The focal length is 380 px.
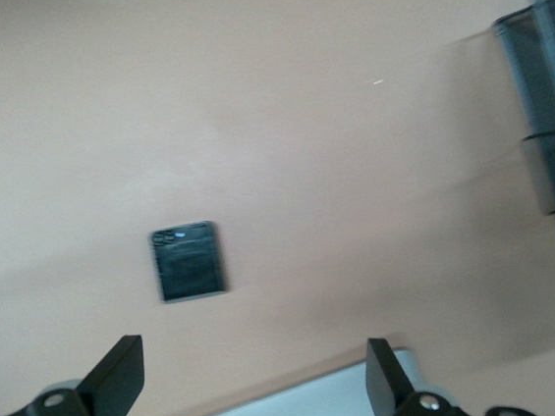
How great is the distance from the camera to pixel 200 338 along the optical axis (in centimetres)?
44.2

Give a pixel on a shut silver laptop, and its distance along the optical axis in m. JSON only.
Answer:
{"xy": [310, 404], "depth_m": 0.432}

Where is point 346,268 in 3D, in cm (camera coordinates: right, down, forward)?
(7.8, 6.9, 43.3)

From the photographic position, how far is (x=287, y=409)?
43.4 cm

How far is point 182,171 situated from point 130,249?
0.110 m

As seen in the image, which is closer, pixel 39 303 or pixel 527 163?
pixel 527 163

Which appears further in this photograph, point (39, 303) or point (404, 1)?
point (39, 303)

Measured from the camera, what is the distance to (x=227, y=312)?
1.442 feet

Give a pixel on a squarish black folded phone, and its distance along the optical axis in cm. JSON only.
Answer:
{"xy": [189, 260], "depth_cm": 43.9}

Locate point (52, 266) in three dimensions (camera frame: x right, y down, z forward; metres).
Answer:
(-0.265, 0.069, 0.448)

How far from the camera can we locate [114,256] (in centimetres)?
44.4

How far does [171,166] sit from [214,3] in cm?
19.2

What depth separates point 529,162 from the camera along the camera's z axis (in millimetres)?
420

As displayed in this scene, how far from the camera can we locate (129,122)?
440mm

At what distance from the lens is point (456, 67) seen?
1.382 ft

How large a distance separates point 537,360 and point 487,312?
0.080 metres

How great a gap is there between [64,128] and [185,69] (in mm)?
157

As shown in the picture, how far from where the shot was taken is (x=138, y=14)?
43.6 centimetres
